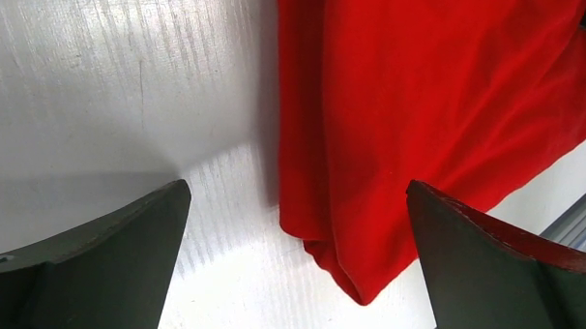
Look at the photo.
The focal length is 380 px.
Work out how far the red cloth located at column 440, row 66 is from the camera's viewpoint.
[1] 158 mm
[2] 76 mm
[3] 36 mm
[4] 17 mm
[1]
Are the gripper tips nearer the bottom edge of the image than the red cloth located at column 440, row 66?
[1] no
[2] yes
[2]
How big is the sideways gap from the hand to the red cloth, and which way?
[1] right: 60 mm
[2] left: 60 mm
[1]
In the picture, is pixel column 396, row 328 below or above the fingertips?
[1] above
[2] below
[2]
